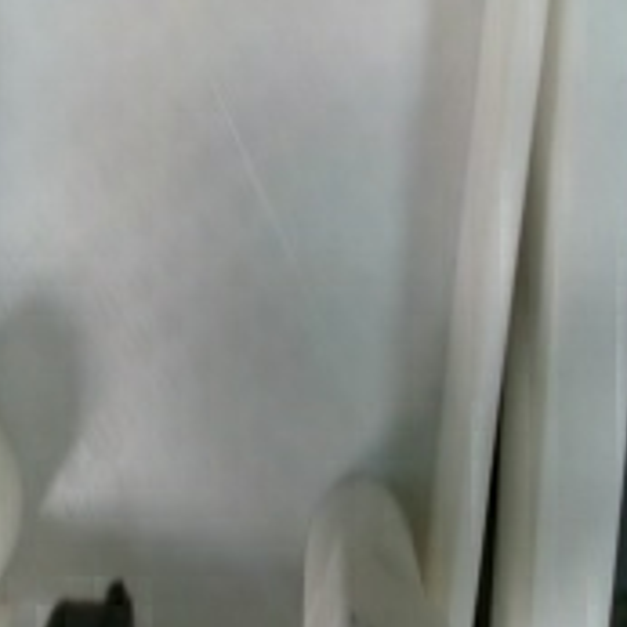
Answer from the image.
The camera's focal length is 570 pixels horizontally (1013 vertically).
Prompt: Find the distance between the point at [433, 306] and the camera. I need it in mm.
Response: about 159mm

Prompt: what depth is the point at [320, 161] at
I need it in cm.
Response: about 15.4cm

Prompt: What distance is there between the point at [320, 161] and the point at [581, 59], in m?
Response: about 0.064m

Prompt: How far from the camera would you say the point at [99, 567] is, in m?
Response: about 0.171m

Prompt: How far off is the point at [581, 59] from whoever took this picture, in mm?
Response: about 125mm

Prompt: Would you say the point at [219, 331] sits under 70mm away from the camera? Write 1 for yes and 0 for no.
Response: 0

